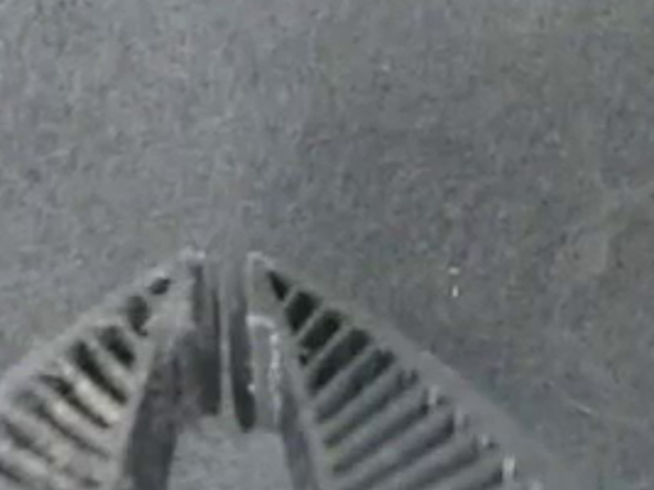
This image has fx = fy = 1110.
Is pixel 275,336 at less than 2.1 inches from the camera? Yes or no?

no

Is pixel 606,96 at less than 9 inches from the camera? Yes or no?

yes

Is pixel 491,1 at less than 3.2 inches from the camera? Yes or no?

no

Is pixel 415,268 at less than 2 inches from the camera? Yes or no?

no

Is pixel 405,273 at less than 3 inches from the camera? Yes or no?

no

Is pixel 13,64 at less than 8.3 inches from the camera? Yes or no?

yes

